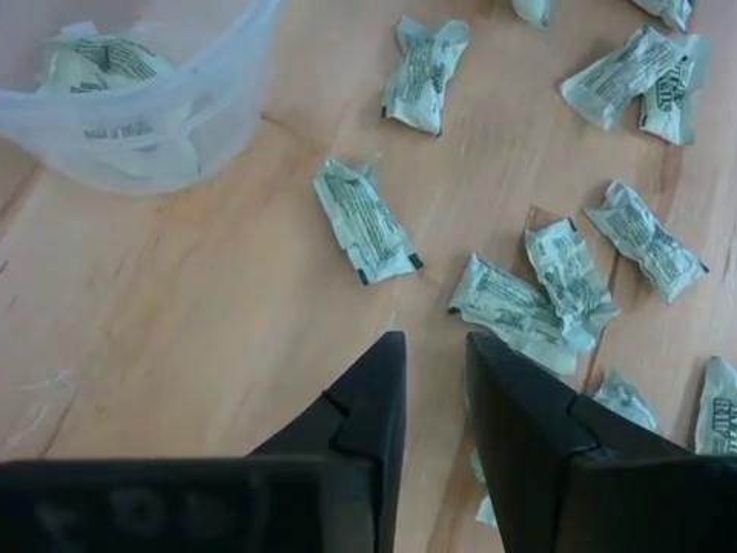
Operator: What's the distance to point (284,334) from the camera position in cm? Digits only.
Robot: 18.5
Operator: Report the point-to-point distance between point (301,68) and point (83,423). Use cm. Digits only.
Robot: 15.5
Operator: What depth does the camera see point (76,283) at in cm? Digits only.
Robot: 17.8
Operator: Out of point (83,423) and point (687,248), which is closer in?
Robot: point (83,423)
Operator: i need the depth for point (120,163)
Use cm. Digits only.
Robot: 16.2
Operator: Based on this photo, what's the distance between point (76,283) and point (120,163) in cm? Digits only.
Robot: 4.7
